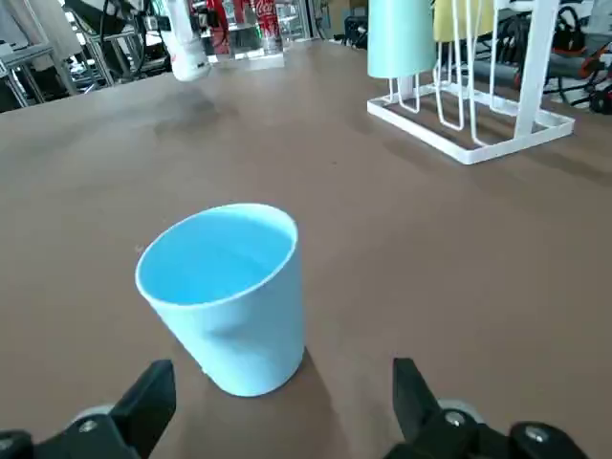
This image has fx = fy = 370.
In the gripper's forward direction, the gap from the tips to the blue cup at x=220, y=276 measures 0.064 m.
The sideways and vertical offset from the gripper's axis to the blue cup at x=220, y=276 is 0.042 m left and 0.021 m up.
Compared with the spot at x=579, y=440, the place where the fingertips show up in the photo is higher.
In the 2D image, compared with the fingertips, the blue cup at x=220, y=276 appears higher.
